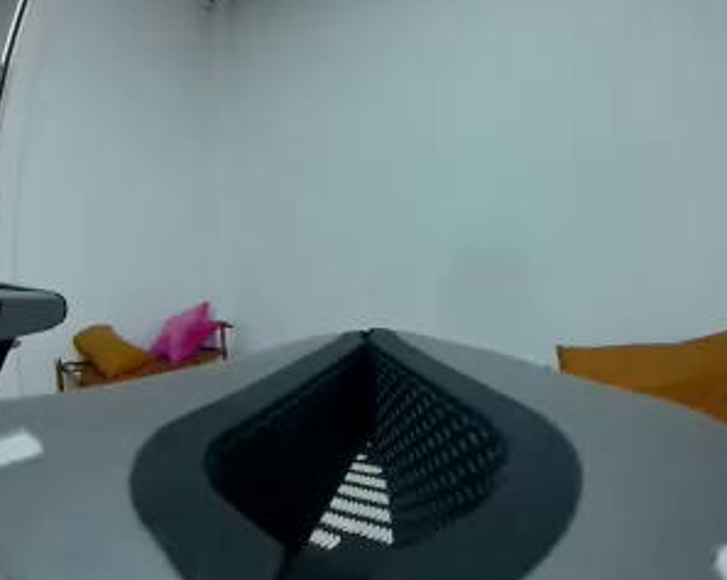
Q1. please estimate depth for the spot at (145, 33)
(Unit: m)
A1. 1.39 m.

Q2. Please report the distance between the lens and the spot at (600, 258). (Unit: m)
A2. 1.07 m.

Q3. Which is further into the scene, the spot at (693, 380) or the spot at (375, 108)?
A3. The spot at (375, 108).

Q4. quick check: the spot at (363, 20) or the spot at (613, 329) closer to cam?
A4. The spot at (613, 329).

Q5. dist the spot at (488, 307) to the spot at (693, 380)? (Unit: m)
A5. 0.66 m.

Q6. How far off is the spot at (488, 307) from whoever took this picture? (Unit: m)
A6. 1.28 m.

